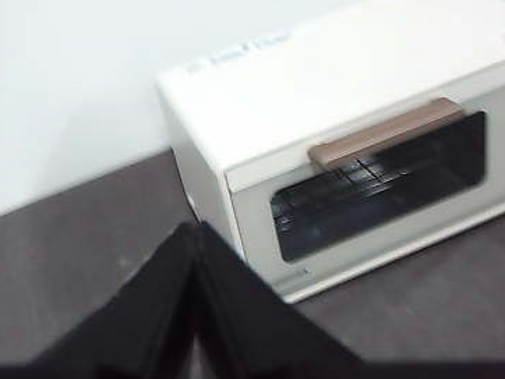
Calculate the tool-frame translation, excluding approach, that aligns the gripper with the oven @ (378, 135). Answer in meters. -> 0.15 metres to the right, 0.13 metres down.
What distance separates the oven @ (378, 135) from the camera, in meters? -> ~0.52 metres.
